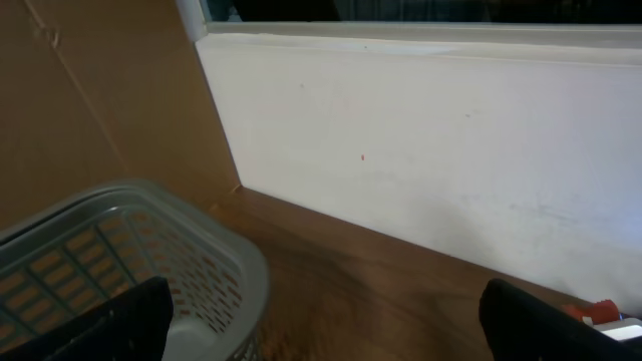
From the viewpoint of this shot, is the spot at pixel 123,168 under 97 centimetres away? (Y/N)

Y

Please determine how far apart the spot at pixel 130,105 and the spot at pixel 410,251 are.

Approximately 56.0 centimetres

I'm wondering how far the spot at pixel 382,118 is from the spot at pixel 420,109.

Approximately 6.3 centimetres

What is the distance between the camera and the spot at pixel 382,118?

Approximately 50.5 centimetres

how far between the spot at pixel 49,57 and the spot at pixel 123,168

Approximately 19.7 centimetres

Under 80 centimetres from the camera, the spot at pixel 420,109? (Y/N)

Y

Can you tell how far the spot at pixel 321,66 is from the camera?

Approximately 50.9 centimetres

What's the depth to the spot at pixel 49,57?

Approximately 44.3 centimetres

